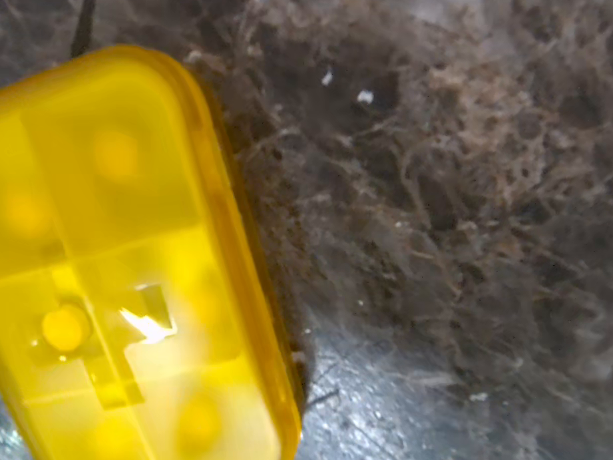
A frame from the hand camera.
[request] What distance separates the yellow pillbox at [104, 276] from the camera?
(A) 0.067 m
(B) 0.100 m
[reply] B
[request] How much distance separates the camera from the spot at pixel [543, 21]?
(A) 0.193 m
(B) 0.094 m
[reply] B
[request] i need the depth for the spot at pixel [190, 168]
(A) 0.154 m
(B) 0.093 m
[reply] B
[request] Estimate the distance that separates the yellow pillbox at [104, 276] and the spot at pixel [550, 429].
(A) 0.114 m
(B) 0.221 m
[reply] A
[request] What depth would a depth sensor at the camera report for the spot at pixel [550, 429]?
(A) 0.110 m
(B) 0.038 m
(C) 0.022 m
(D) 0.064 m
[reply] A
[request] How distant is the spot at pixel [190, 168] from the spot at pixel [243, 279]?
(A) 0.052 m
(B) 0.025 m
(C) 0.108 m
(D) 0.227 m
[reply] B
